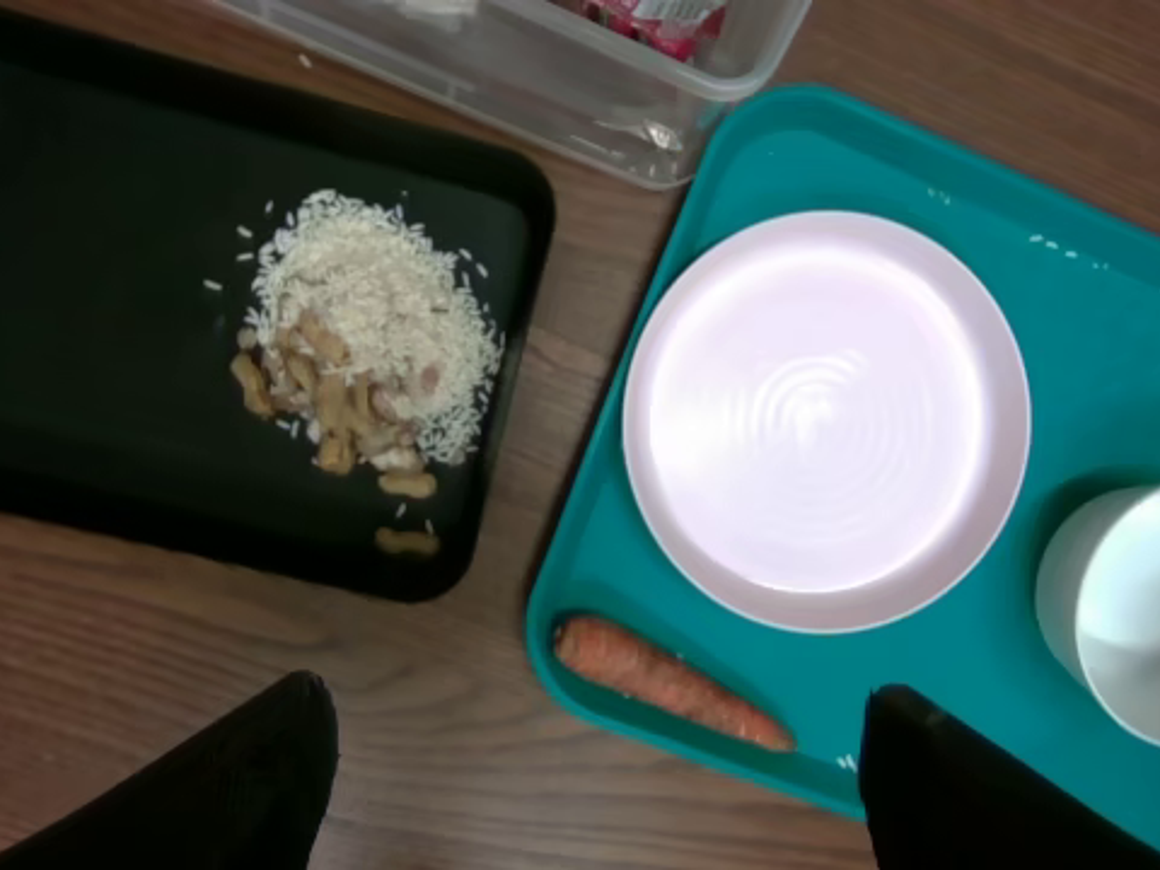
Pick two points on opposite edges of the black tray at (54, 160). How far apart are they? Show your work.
Physical size ≈ 19.9 cm
Edges: (111, 533), (214, 71)
Apparent size = sqrt((214 - 111)^2 + (533 - 71)^2) = 473 px
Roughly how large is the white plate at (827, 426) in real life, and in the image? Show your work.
Physical size ≈ 18.7 cm
Edges: (826, 213), (826, 631)
Apparent size = 631 - 213 = 418 px
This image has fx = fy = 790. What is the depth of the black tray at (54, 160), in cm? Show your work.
Distance = focal length * physical size / apparent size = 790 * 19.9 / 473 = 33.2 cm
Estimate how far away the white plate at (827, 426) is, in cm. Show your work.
Distance = focal length * physical size / apparent size = 790 * 18.7 / 418 = 35.3 cm
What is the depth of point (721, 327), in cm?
35.6
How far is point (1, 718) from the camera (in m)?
0.337
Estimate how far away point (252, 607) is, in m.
0.347
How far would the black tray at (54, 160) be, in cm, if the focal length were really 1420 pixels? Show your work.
Distance = focal length * physical size / apparent size = 1420 * 19.9 / 473 = 59.7 cm
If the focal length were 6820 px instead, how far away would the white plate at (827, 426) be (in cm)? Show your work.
Distance = focal length * physical size / apparent size = 6820 * 18.7 / 418 = 305.1 cm
